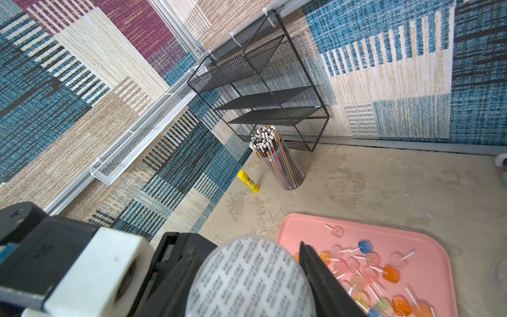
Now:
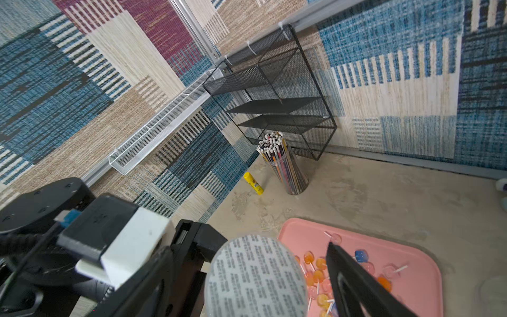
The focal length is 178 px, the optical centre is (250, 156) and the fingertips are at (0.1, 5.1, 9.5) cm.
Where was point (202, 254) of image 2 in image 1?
[192, 270]
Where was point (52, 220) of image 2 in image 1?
out of view
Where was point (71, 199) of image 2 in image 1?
[19, 229]
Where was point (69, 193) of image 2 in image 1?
[15, 224]
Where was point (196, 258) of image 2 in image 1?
[185, 276]
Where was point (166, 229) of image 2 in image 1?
[139, 251]
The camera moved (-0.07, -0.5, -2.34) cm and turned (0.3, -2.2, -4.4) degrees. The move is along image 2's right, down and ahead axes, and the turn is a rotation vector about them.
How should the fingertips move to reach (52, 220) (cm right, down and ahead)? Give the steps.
Same point in image 1: out of view, so can't triangulate
Depth by eye ~ 12.9 cm
Right of the camera ~ -14.4 cm
Down from the camera ~ 4.3 cm
Offset = (right, down, depth) - fingertips = (-14.4, 4.3, 12.9) - (0.1, 5.1, 9.5) = (-14.5, -0.8, 3.4) cm
Would the fingertips close on that exact spot? no
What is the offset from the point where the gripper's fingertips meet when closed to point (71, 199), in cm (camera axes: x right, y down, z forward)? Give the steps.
Same point in image 1: (19, 229)
Lens distortion: small
With the camera's turn undone = (19, 229) rotated by (-0.3, 2.2, 4.4) degrees = (31, 210)
Disparity in x = 31 - 71 = -40 px
Pixels from centre = 31 - 250 = -219 px
Depth = (focal length * move right - pixels from centre * move ahead) / disparity = (178 * (-0.07) - (-219) * (-2.34)) / (-40) = (-12.46 - 512.46) / (-40) = -524.92 / (-40) = 13.1 cm
Right of the camera ~ -13.2 cm
Down from the camera ~ 2.9 cm
Offset = (right, down, depth) - fingertips = (-13.2, 2.9, 13.1) - (0.1, 5.1, 9.5) = (-13.3, -2.2, 3.6) cm
Would the fingertips close on that exact spot? no
